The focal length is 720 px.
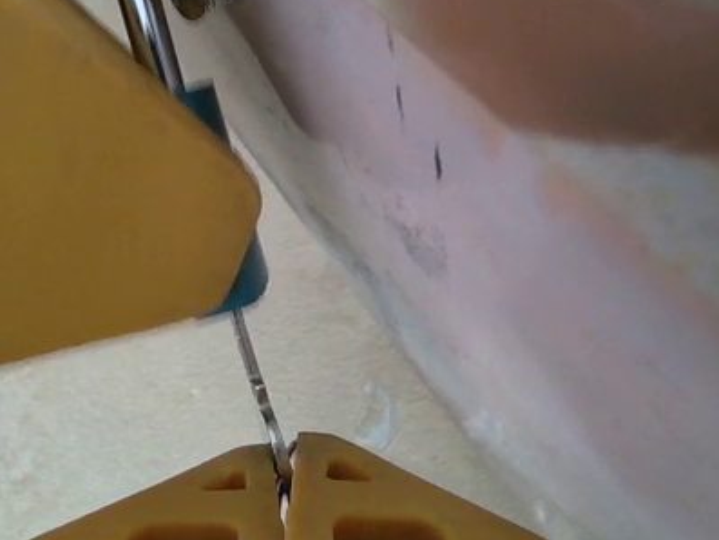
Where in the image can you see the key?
(259, 377)

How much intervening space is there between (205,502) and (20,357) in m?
0.026

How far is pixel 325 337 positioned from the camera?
0.570 ft

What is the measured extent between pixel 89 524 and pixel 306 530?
0.071 ft

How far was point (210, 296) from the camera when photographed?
0.074 meters

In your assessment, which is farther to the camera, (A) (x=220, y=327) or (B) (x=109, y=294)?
(A) (x=220, y=327)

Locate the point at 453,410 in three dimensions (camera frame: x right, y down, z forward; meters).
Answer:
(0.019, 0.028, 0.151)

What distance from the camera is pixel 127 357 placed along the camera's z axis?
0.628ft

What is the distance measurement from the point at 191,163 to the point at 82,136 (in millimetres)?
12

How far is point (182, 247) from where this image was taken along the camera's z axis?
68 mm

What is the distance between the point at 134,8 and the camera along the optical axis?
7.5 cm

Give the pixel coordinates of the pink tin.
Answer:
(580, 153)

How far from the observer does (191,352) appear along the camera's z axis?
0.185 m

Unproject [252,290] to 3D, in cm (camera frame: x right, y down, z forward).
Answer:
(-1.2, 0.2, 8.0)

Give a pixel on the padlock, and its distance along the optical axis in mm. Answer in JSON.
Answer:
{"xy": [247, 274], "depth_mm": 79}

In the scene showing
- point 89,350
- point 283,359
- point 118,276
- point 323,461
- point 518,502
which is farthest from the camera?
point 89,350

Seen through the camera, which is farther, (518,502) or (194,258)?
(518,502)

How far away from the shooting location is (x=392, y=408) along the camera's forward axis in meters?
0.164

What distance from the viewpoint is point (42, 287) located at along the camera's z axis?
5.8cm

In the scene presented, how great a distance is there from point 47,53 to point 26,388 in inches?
6.90
